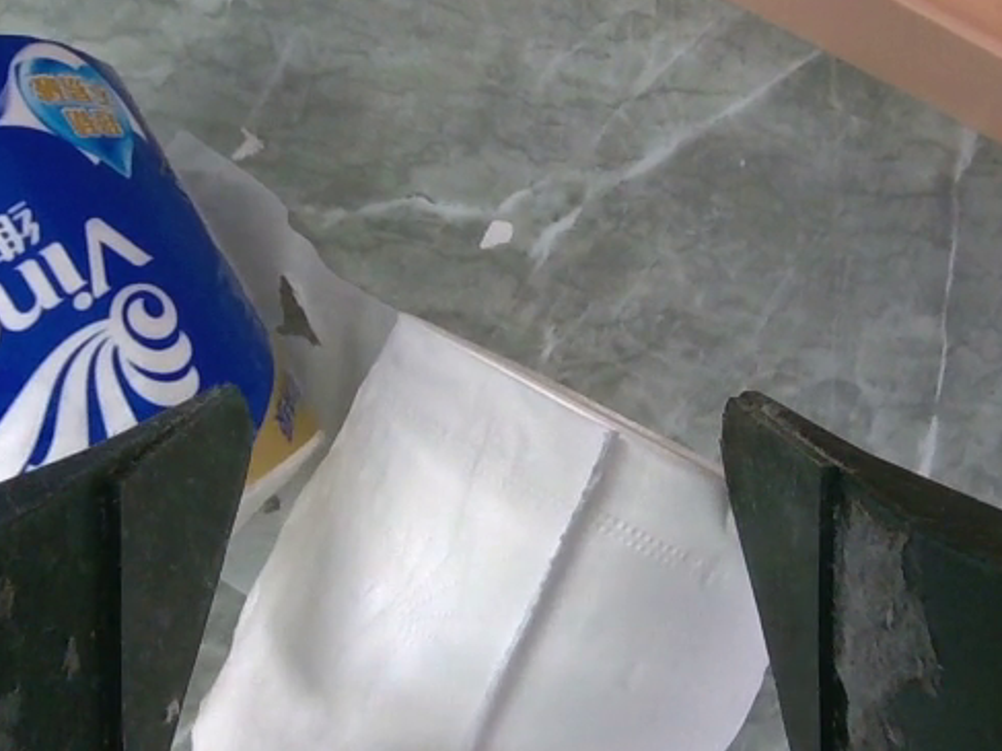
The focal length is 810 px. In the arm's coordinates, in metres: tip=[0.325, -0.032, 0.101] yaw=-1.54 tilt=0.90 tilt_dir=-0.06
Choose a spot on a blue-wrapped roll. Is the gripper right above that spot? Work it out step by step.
Blue-wrapped roll: at (29, 254)
Going straight down, the gripper lands at: (472, 369)
Offset right in the image ≈ -0.084 m
Offset up in the image ≈ 0.027 m
Image right, in the arm's axes = (cos(yaw), sin(yaw)) = (cos(-1.54), sin(-1.54)) = (0.031, -1.000)
Image up, in the arm's axes = (-sin(yaw), cos(yaw)) = (1.000, 0.031)
Move = offset right * image right + offset up * image up = -0.084 * (0.031, -1.000) + 0.027 * (1.000, 0.031) = (0.024, 0.085) m
Target = tip + move = (0.325, -0.032) + (0.024, 0.085) = (0.349, 0.053) m
Length of the move = sqrt(0.024^2 + 0.085^2) = 0.088 m
Lined up (within 0.02 m)? 0.088 >= 0.02, so no
